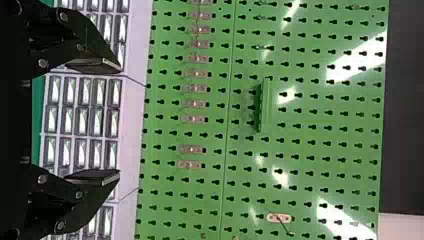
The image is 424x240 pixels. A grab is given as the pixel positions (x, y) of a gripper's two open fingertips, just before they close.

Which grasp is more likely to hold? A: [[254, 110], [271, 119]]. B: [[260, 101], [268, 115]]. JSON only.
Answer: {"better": "A", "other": "too_narrow"}

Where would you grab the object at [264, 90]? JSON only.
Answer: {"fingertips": [[255, 107], [272, 109]]}

